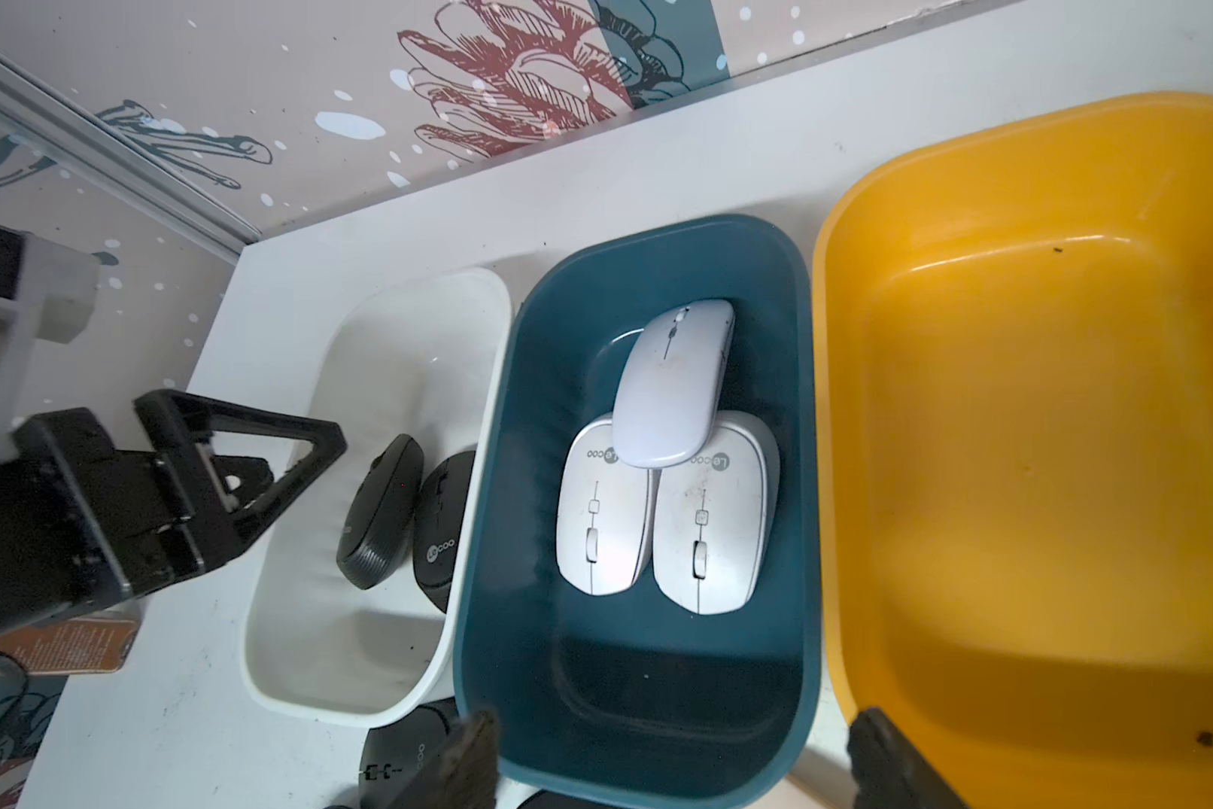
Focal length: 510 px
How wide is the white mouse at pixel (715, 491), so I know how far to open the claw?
2.3 inches
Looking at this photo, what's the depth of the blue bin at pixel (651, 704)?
10.0 inches
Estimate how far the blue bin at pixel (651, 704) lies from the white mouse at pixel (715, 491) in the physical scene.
4.2 inches
